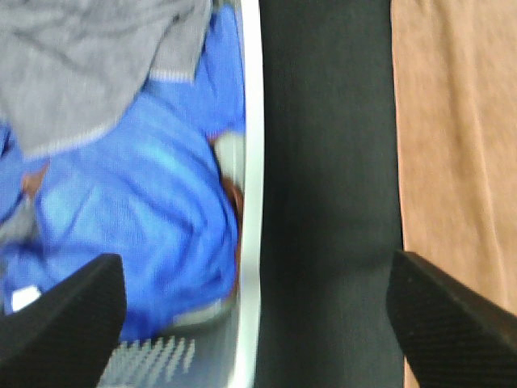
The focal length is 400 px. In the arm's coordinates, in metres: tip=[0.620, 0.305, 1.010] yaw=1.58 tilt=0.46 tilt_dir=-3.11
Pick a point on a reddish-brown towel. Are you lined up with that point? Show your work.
Reddish-brown towel: pixel (455, 46)
Spot straight below the gripper: (254, 252)
Error right in the picture ≈ 0.205 m
Error up in the picture ≈ 0.196 m
Picture right, in the arm's axes = (cos(yaw), sin(yaw)) = (cos(1.58), sin(1.58)) = (-0.009, 1.000)
Picture up, in the arm's axes = (-sin(yaw), cos(yaw)) = (-1.000, -0.009)
Move = error right × picture right + error up × picture up = 0.205 × (-0.009, 1.000) + 0.196 × (-1.000, -0.009) = (-0.198, 0.203) m
Target = tip + move = (0.620, 0.305) + (-0.198, 0.203) = (0.422, 0.508) m
Length of the move = √((-0.198)² + 0.203²) = 0.284 m
Lined up (within 0.02 m)? 0.284 ≥ 0.02, so no
